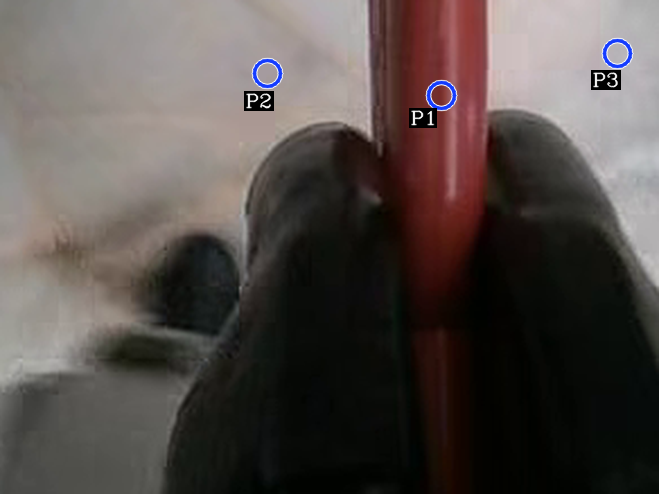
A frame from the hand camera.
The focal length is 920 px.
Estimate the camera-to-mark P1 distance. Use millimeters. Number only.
74

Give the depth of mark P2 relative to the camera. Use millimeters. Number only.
610

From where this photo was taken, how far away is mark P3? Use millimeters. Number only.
617

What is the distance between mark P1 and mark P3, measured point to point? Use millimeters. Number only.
586

